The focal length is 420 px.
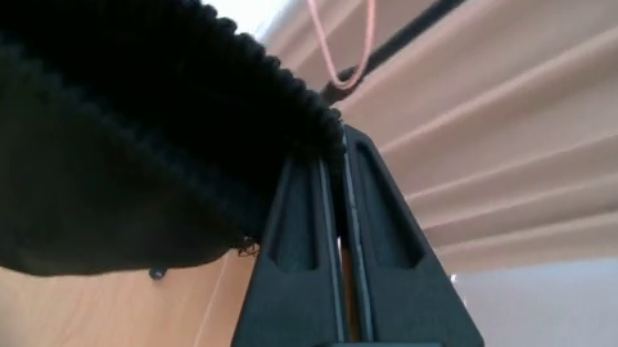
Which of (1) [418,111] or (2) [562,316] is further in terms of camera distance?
(2) [562,316]

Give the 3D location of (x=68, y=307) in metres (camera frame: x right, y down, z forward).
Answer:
(-0.592, 0.331, 1.016)

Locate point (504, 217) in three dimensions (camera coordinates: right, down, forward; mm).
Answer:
(559, 126, 1203)

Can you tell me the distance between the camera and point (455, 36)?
0.699 metres

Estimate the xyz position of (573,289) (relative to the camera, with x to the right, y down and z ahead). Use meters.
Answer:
(0.779, 0.341, 1.242)

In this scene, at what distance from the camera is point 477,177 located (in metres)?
1.020

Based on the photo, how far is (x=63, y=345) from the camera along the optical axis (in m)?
0.990

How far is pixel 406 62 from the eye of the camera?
0.775 metres

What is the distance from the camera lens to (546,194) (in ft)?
3.380

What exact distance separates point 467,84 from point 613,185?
445 millimetres

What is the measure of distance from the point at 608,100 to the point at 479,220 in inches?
22.61

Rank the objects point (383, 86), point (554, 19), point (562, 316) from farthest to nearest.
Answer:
point (562, 316) → point (383, 86) → point (554, 19)

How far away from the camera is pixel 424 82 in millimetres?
815

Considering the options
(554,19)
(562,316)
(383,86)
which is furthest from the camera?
(562,316)

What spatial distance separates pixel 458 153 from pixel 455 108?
0.183m

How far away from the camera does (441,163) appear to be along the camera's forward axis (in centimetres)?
104.6

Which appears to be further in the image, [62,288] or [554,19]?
[62,288]

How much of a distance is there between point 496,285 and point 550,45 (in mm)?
1004

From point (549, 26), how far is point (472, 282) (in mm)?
1101

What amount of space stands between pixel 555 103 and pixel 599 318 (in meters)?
0.725

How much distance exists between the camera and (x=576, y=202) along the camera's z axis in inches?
40.27

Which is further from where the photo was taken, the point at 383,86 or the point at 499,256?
the point at 499,256

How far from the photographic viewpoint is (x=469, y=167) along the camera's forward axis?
1.013 meters
